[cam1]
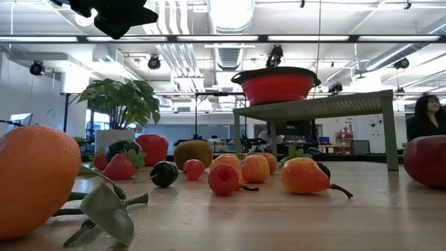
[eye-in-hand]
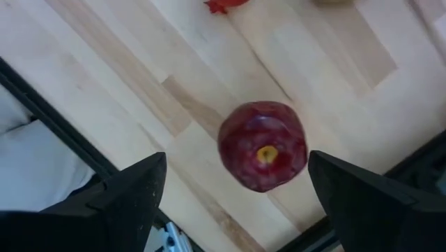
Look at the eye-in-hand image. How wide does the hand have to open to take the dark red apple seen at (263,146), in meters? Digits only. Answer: 0.061
